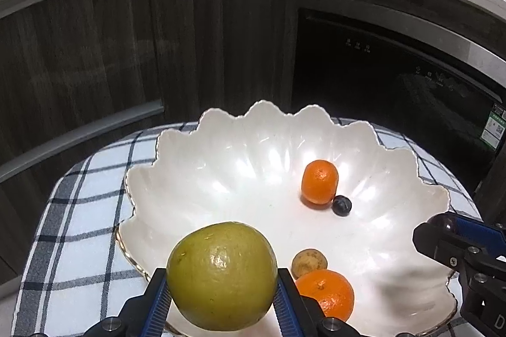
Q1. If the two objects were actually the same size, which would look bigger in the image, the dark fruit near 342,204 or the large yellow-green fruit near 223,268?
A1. The large yellow-green fruit

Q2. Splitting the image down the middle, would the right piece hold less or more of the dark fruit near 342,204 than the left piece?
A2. More

